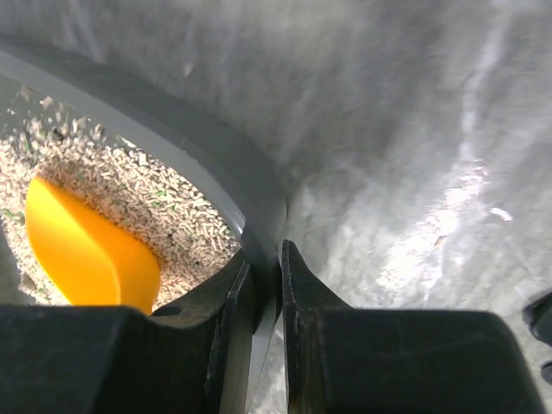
### The yellow-orange scoop — real length, in inches?
3.9

### From where this photo was taken, how far away is the yellow-orange scoop, in inches?
7.4

